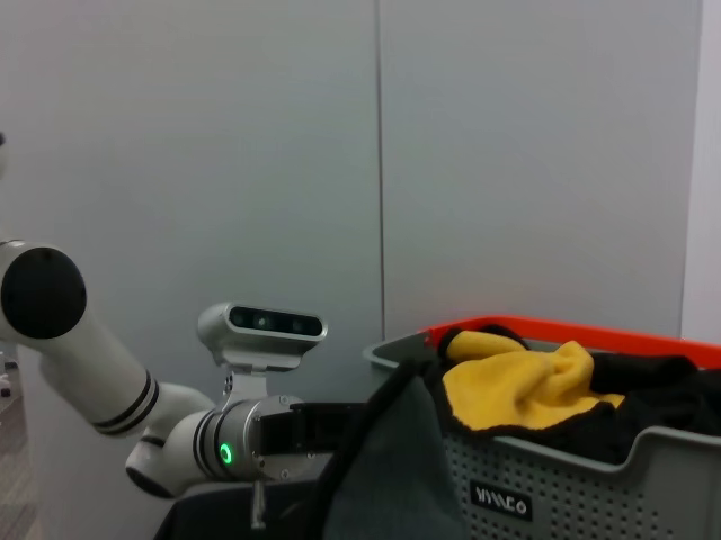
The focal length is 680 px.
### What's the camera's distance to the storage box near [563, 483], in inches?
20.1 in

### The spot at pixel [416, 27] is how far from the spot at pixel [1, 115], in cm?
43.7 cm

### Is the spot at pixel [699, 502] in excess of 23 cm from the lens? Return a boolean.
true

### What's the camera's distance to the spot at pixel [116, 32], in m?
0.695 m

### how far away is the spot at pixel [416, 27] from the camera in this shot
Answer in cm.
74.4 cm

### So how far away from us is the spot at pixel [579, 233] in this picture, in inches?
32.6 in

